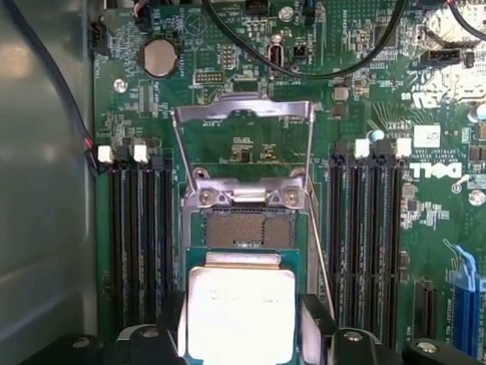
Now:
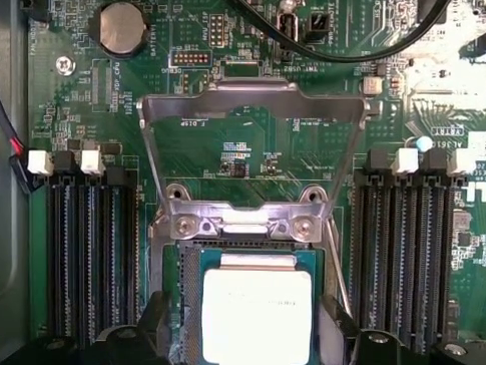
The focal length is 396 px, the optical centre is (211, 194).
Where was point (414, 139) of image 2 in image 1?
[372, 132]
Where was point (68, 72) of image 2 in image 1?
[122, 90]
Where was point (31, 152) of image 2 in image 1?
[100, 147]
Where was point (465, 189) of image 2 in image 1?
[412, 168]
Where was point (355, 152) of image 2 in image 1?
[328, 143]
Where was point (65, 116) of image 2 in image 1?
[120, 121]
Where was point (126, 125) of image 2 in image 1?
[164, 127]
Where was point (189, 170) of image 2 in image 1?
[209, 158]
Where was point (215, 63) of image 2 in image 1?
[227, 81]
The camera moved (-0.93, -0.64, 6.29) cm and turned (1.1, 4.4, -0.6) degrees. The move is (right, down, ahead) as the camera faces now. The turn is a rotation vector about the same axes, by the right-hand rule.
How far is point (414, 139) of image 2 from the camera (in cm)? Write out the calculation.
Match in image 1: (372, 132)
Lens distortion: small
With the camera's turn undone = (372, 132) rotated by (-1.1, -4.4, 0.6) degrees = (338, 143)
Parallax in x = 338 - 414 = -76 px
Pixels from centre = 338 - 211 = 127 px
Depth = (focal length · move right - pixels from centre · move ahead) / parallax = (396 · (-0.93) - 127 · 6.29) / (-76) = (-368.28 - 798.83) / (-76) = -1167.11 / (-76) = 15.4 cm
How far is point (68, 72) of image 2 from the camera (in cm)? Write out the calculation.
Match in image 1: (122, 90)
Lens distortion: small
With the camera's turn undone = (122, 90) rotated by (-1.1, -4.4, 0.6) degrees = (91, 95)
Parallax in x = 91 - 68 = 23 px
Pixels from centre = 91 - 211 = -120 px
Depth = (focal length · move right - pixels from centre · move ahead) / parallax = (396 · (-0.93) - (-120) · 6.29) / 23 = (-368.28 - (-754.8)) / 23 = 386.52 / 23 = 16.8 cm
